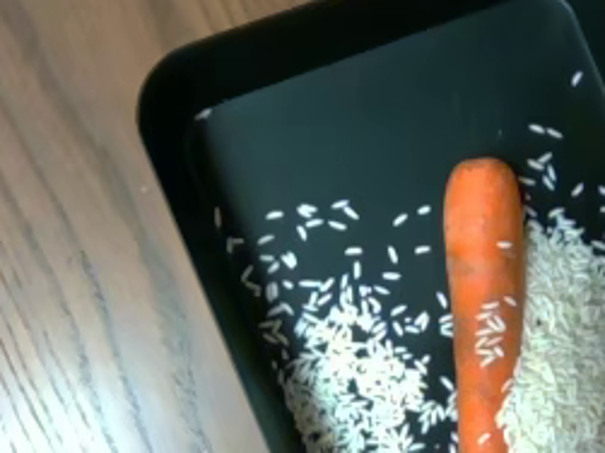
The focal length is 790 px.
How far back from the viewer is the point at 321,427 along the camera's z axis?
0.296 meters

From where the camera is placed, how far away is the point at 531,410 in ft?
0.922

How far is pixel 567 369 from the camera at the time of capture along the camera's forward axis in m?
0.287

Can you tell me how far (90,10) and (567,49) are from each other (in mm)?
188

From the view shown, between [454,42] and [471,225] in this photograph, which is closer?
[471,225]

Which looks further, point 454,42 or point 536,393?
point 454,42

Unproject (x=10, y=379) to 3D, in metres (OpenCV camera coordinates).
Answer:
(-0.107, 0.057, 0.304)

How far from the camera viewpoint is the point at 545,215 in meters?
0.305

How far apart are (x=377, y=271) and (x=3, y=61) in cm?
16.2

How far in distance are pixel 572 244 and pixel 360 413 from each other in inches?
4.22

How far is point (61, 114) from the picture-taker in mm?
317

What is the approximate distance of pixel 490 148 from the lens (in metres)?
0.309

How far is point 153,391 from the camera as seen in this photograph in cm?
30.2

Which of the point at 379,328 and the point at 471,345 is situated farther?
the point at 379,328

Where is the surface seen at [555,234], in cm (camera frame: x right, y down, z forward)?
(10.1, 0.3, 30.2)

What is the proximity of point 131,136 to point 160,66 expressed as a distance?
0.138 ft

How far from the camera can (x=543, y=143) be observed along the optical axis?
0.309 metres

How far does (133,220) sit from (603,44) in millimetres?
197

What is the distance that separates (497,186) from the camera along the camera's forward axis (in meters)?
0.283

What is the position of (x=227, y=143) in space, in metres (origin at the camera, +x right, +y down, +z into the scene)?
(-0.027, -0.031, 0.310)

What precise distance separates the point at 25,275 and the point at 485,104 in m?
0.189
